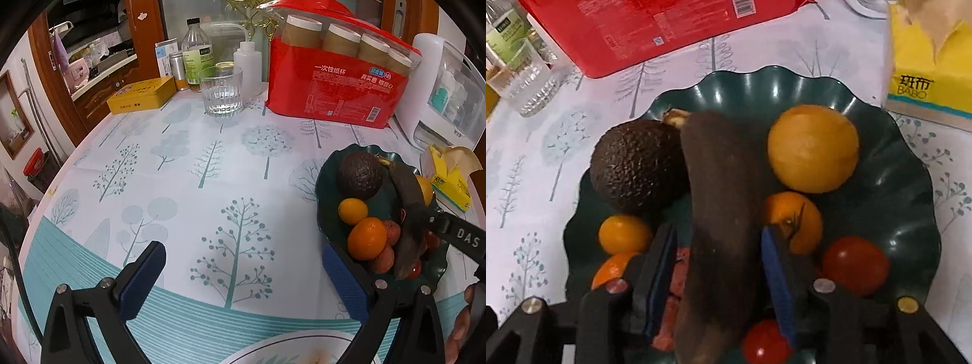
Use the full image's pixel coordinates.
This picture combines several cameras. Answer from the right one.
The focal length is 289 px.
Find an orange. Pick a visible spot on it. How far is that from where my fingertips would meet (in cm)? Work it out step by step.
Where the fingertips would meet: pixel (721, 235), depth ≈ 12.9 cm
Orange: pixel (812, 149), depth ≈ 14.5 cm
Forward = object depth − fingertip depth = 14.5 − 12.9 = 1.6 cm
Right of the fingertips ≈ 4.7 cm
Down from the fingertips ≈ -4.0 cm
Distance = √(forward² + right² + down²) = √(1.6² + 4.7² + (-4.0)²) = 6.4 cm
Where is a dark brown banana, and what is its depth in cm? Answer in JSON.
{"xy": [718, 223], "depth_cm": 12.5}
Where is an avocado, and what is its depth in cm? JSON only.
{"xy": [635, 165], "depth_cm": 16.7}
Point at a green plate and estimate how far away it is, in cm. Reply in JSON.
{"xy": [906, 181], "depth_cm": 14.4}
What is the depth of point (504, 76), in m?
0.285
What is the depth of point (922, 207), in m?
0.133
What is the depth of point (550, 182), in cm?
25.7
